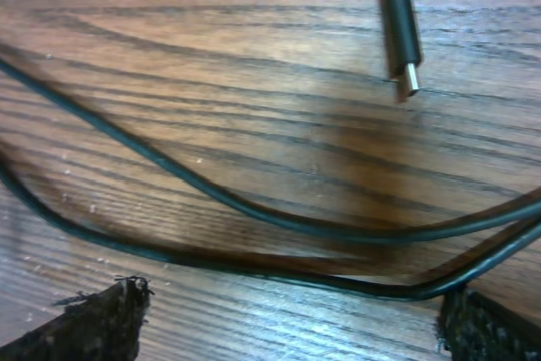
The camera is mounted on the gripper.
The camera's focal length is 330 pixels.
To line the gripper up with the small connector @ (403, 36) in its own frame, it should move 2.8 centimetres to the right and 7.0 centimetres up.
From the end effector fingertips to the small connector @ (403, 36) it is 7.9 centimetres.
